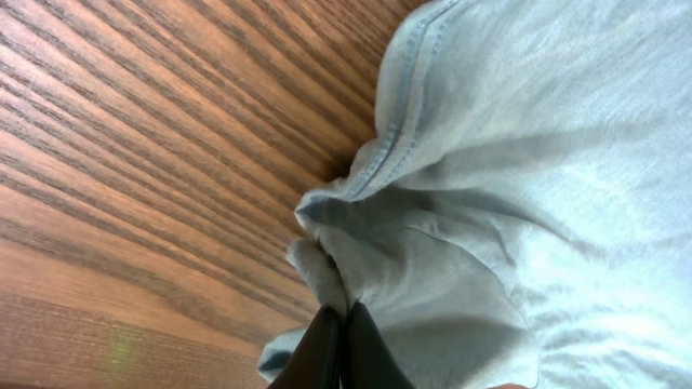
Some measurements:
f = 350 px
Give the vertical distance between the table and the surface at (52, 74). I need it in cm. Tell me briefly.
It's 0.0 cm up.
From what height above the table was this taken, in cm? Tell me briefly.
The camera is at 10.9 cm.
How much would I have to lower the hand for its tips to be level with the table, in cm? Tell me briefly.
The drop is 5.3 cm.
